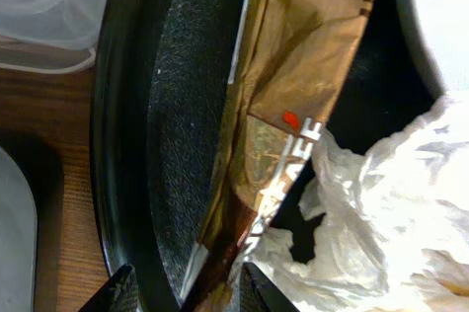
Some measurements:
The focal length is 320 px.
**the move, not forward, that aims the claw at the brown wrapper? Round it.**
3 cm to the right, then 7 cm up

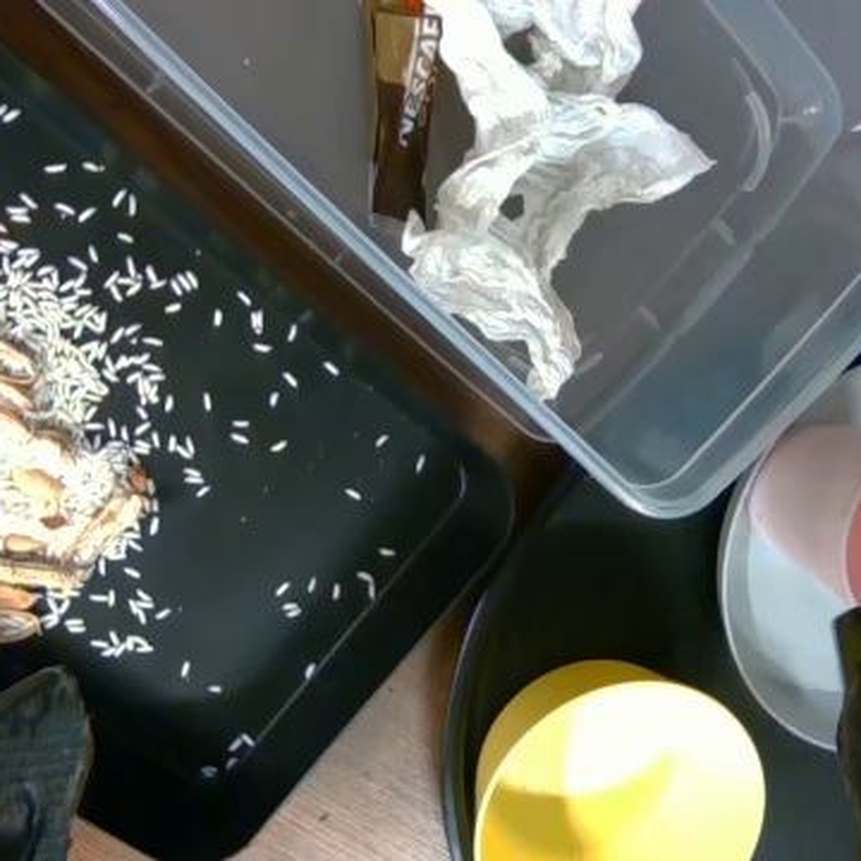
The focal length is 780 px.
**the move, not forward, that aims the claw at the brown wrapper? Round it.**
2 cm to the left, then 8 cm up

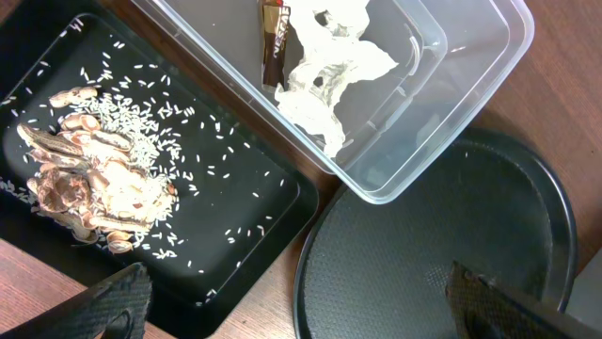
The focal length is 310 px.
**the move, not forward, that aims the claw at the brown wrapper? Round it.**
2 cm to the left, then 6 cm up

